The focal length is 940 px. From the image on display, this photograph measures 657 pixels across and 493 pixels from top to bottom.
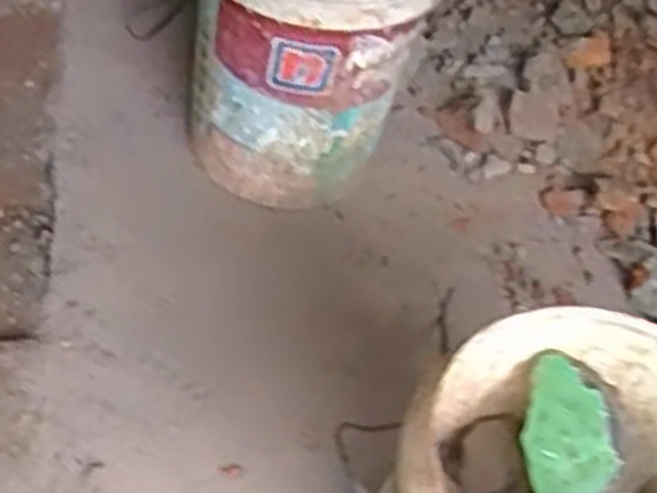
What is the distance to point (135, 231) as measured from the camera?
1.23 m

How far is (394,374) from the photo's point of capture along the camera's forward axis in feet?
3.81

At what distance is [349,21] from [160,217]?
36.9cm

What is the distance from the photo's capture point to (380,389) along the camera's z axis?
114.6 cm

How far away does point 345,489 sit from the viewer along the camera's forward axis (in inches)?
42.12

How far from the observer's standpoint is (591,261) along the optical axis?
135.6 cm

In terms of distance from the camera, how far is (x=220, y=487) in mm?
1042

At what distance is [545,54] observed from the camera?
155.6 cm

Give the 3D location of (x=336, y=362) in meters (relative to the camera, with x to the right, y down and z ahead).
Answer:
(0.005, 0.144, 1.170)

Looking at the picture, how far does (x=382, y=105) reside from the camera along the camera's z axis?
4.069 ft

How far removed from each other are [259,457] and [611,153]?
74.9 cm

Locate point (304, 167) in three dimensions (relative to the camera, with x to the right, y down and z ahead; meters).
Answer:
(-0.037, -0.099, 1.235)

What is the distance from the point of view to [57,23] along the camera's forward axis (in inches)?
56.67

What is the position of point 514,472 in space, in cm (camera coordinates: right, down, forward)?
(17.2, 21.8, 92.9)

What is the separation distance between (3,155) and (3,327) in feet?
0.94

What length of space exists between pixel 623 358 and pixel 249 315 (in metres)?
0.47

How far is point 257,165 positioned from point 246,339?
0.23 metres

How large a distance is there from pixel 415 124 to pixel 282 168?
309 mm
